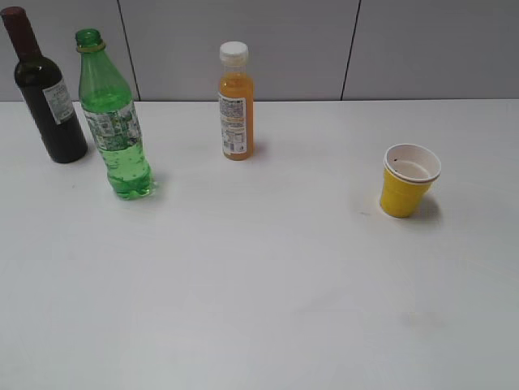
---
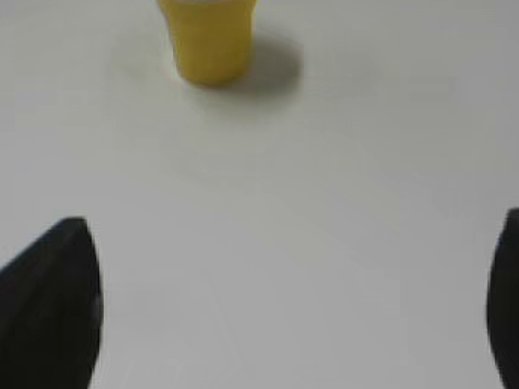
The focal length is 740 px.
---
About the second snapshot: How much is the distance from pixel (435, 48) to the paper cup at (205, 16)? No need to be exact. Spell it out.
sixteen centimetres

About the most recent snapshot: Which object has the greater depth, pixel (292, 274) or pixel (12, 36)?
pixel (12, 36)

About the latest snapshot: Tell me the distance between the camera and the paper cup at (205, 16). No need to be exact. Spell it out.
forty centimetres

